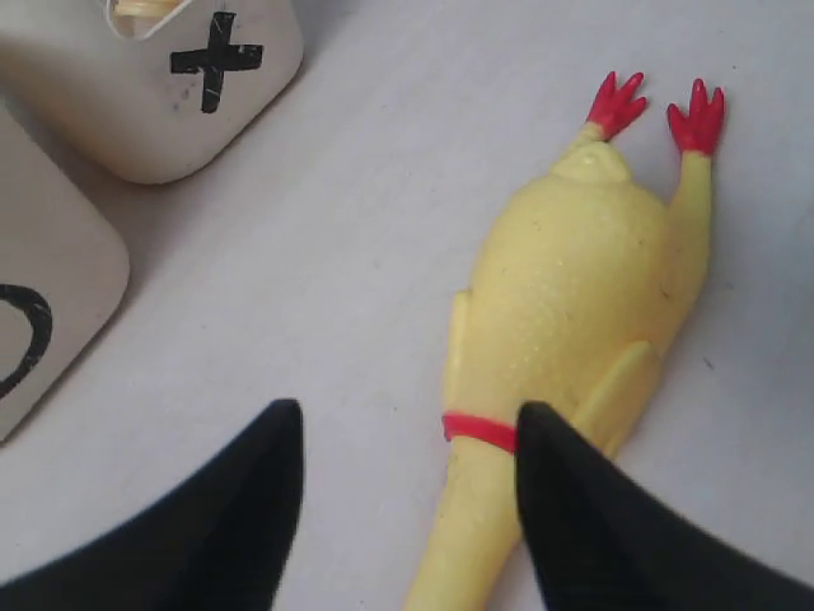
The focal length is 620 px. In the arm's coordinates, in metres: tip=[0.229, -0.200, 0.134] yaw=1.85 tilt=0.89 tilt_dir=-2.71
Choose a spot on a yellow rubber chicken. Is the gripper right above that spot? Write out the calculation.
Yellow rubber chicken: pixel (589, 274)
Going straight down, the gripper lands at: (469, 527)
Gap right in the image ≈ 0.049 m
Gap up in the image ≈ 0.080 m
Image right, in the arm's axes = (cos(yaw), sin(yaw)) = (cos(1.85), sin(1.85)) = (-0.276, 0.961)
Image up, in the arm's axes = (-sin(yaw), cos(yaw)) = (-0.961, -0.276)
Move = gap right × image right + gap up × image up = 0.049 × (-0.276, 0.961) + 0.080 × (-0.961, -0.276) = (-0.090, 0.025) m
Goal = tip + move = (0.229, -0.200) + (-0.090, 0.025) = (0.139, -0.175) m
Distance to move = √((-0.090)² + 0.025²) = 0.093 m
Lined up (within 0.02 m)? 0.093 ≥ 0.02, so no
